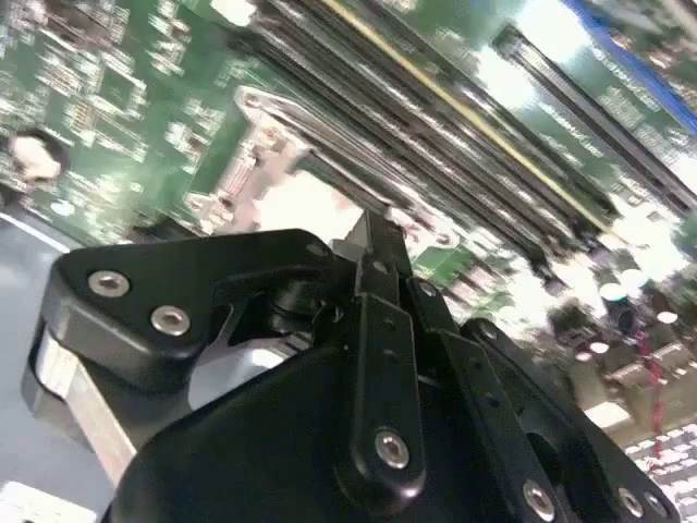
Estimate the real-world distance between the spot at x=138, y=81 and the spot at x=457, y=182. I need it in cm. Digits only. Answer: 12.8
I want to know how far the spot at x=28, y=20 is from the camera. I need it in cm. Digits only. Answer: 15.6
Report the depth value at the spot at x=313, y=130. I need it in cm. Digits only. Answer: 16.1
How far is it from the spot at x=313, y=130 over to the spot at x=471, y=204 in cm? Digits only. Answer: 6.8
Is the gap between the camera and the spot at x=471, y=204 smaller than 10 cm? Write 1 for yes and 0 for no. Answer: 0
Range to the spot at x=386, y=183 in cm? Digits only. Answer: 17.0
For this image, determine the depth of the spot at x=138, y=81. I need it in cm. Digits only. Answer: 16.3
